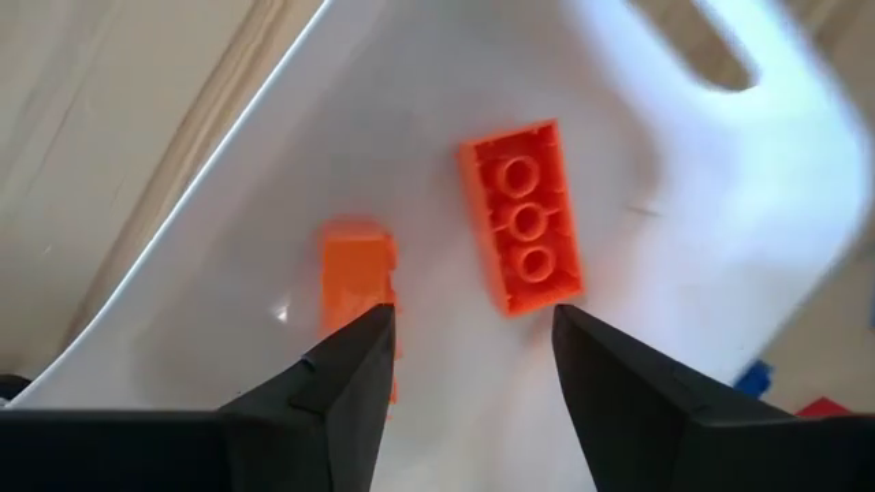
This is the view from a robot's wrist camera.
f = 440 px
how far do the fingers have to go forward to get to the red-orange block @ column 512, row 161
5.2 cm
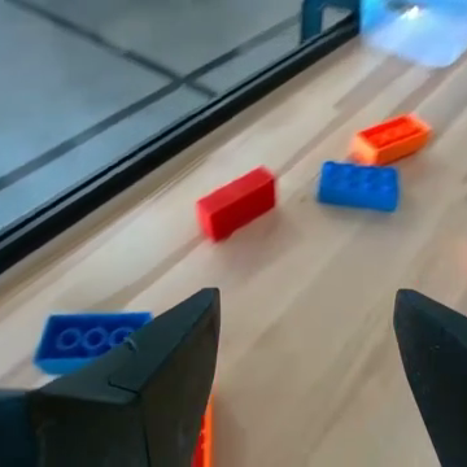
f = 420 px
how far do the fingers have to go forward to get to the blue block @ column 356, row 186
23.7 cm
